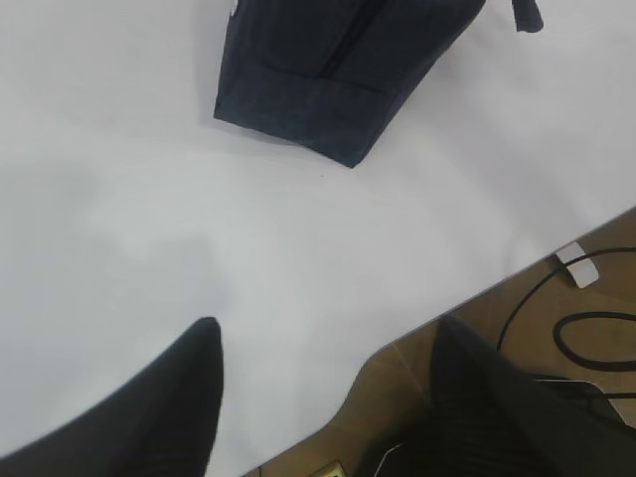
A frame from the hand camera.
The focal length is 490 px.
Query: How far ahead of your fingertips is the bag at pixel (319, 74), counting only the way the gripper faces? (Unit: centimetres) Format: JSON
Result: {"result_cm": 21.8}
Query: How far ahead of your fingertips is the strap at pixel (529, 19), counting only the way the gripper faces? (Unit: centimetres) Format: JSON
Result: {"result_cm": 26.5}
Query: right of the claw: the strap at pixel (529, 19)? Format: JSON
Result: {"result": true}
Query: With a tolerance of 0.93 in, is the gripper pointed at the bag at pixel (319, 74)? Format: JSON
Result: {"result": false}
